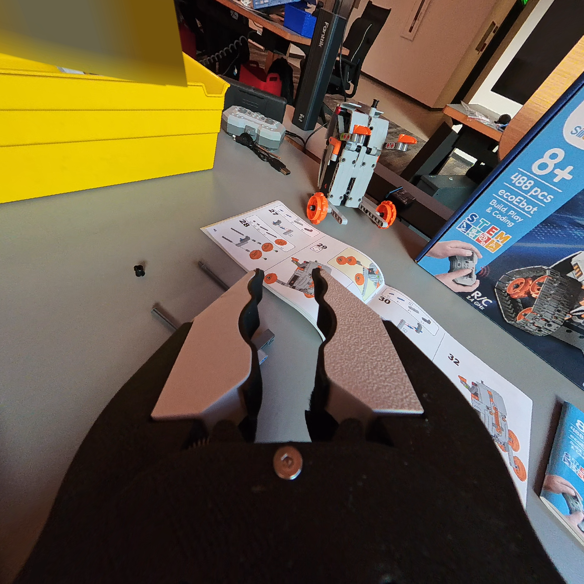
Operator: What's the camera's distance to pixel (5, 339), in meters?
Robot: 0.159 meters
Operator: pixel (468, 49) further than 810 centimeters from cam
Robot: nope
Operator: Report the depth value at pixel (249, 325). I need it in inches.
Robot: 4.0 inches
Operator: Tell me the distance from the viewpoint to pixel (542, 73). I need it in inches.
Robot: 106.5 inches
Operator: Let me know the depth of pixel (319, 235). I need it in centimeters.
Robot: 31.6 centimeters
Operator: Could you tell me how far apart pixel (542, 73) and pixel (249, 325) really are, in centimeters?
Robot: 451.3 centimeters
